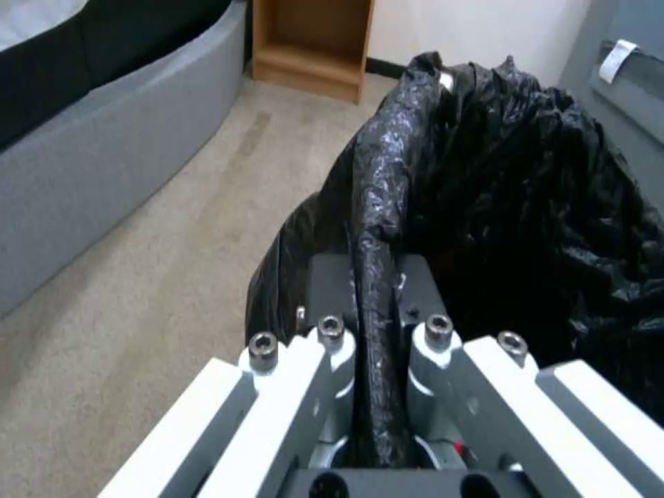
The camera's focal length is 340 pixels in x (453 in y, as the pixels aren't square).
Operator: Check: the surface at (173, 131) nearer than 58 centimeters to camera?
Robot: No
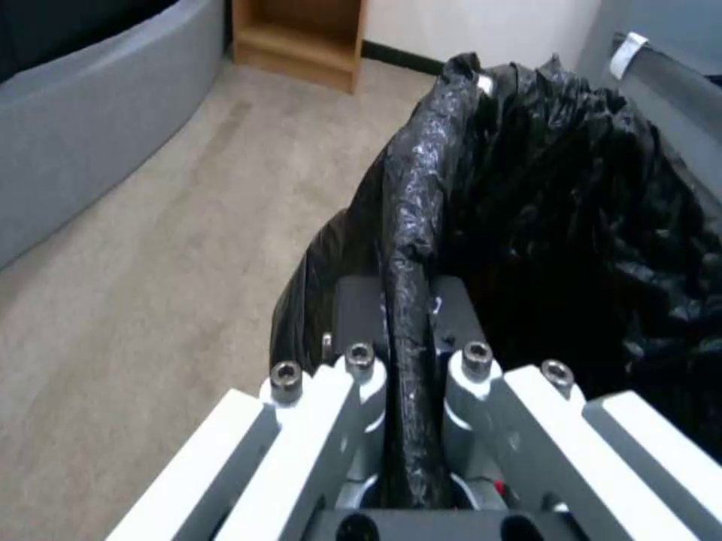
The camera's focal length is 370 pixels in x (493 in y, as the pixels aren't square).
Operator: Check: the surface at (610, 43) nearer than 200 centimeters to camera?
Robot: Yes
